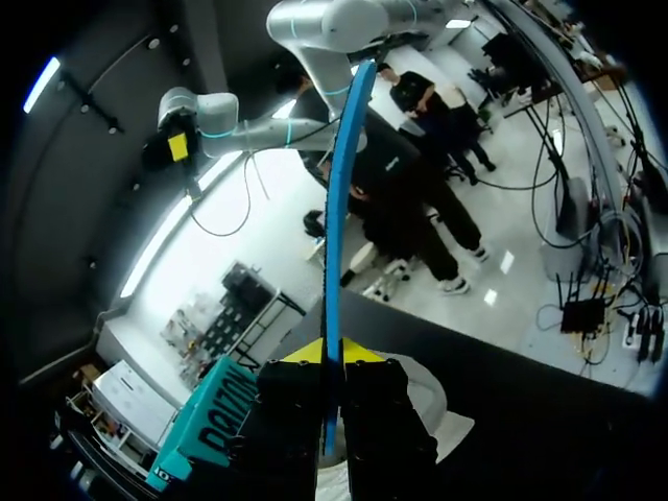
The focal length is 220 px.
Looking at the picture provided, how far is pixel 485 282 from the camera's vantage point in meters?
1.10

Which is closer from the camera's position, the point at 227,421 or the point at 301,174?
the point at 227,421

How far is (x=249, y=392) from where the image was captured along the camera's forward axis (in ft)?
1.52

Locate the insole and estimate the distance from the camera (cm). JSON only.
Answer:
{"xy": [334, 251], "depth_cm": 9.0}

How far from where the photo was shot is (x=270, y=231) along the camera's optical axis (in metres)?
2.94

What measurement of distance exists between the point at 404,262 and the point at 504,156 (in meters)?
1.82

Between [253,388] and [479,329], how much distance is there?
1.06 metres

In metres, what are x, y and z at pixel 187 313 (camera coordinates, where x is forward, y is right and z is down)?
(2.674, -2.193, 0.858)

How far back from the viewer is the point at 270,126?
21.98 inches

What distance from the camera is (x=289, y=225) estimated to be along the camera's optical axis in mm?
3013

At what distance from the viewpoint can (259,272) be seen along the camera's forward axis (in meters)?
2.88

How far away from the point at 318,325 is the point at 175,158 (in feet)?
1.79

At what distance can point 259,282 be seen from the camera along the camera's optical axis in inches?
99.52

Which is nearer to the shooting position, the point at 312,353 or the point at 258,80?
the point at 312,353

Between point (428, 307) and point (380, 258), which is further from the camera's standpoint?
point (380, 258)

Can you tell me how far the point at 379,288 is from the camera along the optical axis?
84.49 inches

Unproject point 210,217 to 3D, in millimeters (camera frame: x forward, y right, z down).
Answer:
(2776, -1785, -551)

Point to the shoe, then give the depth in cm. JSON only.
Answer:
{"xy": [430, 405], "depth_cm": 12.2}

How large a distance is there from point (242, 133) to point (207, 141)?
0.11 meters
